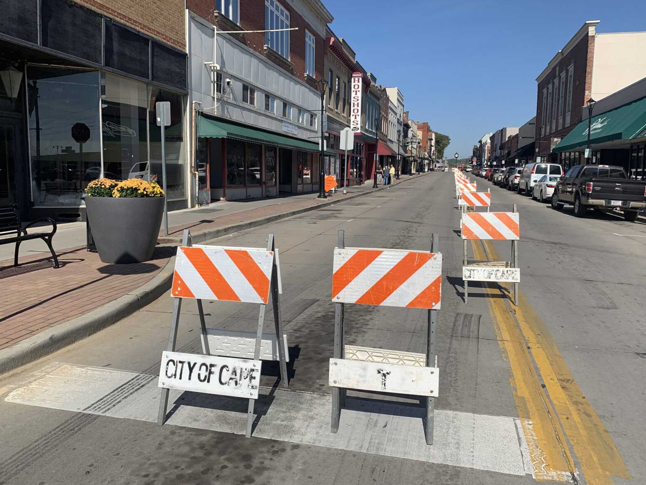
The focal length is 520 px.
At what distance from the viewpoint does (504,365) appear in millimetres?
4818

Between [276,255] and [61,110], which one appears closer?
[276,255]

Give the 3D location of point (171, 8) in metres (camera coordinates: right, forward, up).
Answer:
(-4.82, 16.64, 7.41)

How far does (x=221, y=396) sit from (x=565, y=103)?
48.3 metres

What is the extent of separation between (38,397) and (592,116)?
40517 millimetres

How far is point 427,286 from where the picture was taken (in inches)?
139

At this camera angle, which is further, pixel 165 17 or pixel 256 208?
pixel 256 208

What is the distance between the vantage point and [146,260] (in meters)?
8.88

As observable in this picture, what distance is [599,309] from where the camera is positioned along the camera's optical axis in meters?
6.82

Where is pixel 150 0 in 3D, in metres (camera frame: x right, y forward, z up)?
(-5.10, 15.47, 7.14)

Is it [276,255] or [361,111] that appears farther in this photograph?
[361,111]

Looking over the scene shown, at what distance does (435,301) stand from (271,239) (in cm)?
136

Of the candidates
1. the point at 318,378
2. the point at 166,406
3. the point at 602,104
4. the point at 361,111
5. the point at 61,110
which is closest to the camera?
the point at 166,406

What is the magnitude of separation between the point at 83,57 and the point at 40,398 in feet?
36.9

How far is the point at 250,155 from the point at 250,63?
4008 mm

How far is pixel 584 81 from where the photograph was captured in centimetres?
3908

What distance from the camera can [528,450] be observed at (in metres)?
3.37

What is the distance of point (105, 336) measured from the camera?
18.3 feet

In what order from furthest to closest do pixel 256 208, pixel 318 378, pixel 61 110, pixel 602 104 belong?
pixel 602 104
pixel 256 208
pixel 61 110
pixel 318 378

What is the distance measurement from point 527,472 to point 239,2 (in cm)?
2177

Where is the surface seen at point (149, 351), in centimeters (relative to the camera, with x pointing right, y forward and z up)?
(-170, 515, -107)

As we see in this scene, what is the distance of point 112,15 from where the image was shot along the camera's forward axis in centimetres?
1391

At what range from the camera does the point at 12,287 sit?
274 inches
